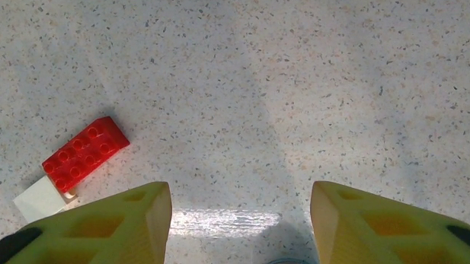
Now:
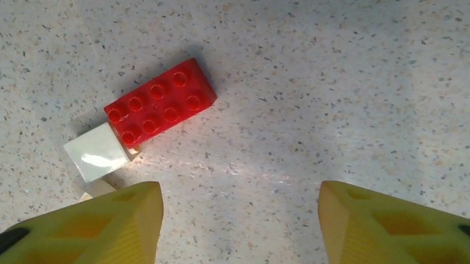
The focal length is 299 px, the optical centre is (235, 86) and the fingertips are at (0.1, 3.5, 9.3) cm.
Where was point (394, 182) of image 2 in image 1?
[274, 188]
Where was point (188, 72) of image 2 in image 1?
[100, 126]
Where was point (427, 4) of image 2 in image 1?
[263, 54]
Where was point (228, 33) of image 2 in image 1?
[131, 94]
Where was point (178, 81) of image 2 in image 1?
[92, 134]
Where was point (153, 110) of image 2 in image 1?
[77, 158]
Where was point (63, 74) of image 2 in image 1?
[13, 143]
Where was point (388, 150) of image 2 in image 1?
[264, 163]
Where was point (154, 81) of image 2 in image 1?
[76, 136]
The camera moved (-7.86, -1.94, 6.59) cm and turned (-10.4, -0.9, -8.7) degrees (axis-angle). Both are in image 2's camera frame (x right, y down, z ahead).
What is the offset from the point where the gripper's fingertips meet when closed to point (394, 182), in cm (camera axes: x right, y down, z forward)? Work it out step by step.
In image 1: (274, 188)
Lens distortion: small
Corrected for the turn = (274, 188) rotated by (10.4, 0.9, 8.7) degrees = (266, 135)
Disparity in x = 266 − 394 = -128 px
Pixels from centre = 266 − 235 = 31 px
Depth = (focal length × move right − pixels from centre × move ahead) ÷ disparity = (299 × (-7.86) − 31 × 6.59) ÷ (-128) = (-2350.14 − 204.29) ÷ (-128) = -2554.43 ÷ (-128) = 20.0 cm
Right of the camera ≈ 10.8 cm
Down from the camera ≈ 6.5 cm
From the fingertips = (right, down, depth) − fingertips = (10.8, 6.5, 20.0) − (0.1, 3.5, 9.3) = (10.7, 3.0, 10.7) cm
Between the fingers? no
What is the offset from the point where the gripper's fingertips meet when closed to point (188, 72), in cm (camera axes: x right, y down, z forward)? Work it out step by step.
In image 1: (100, 126)
Lens distortion: small
Corrected for the turn = (100, 126) rotated by (10.4, 0.9, 8.7) degrees = (105, 51)
Disparity in x = 105 − 188 = -83 px
Pixels from centre = 105 − 235 = -130 px
Depth = (focal length × move right − pixels from centre × move ahead) ÷ disparity = (299 × (-7.86) − (-130) × 6.59) ÷ (-83) = (-2350.14 − (-856.7)) ÷ (-83) = -1493.44 ÷ (-83) = 18.0 cm
Right of the camera = (x − centre x) × depth ÷ focal length = (188 − 235) × 18.0 ÷ 299 = -2.8 cm
Down from the camera = (y − centre y) × depth ÷ focal length = (72 − 86) × 18.0 ÷ 299 = -0.8 cm
From the fingertips = (right, down, depth) − fingertips = (-2.8, -0.8, 18.0) − (0.1, 3.5, 9.3) = (-2.9, -4.3, 8.7) cm
Between the fingers? no
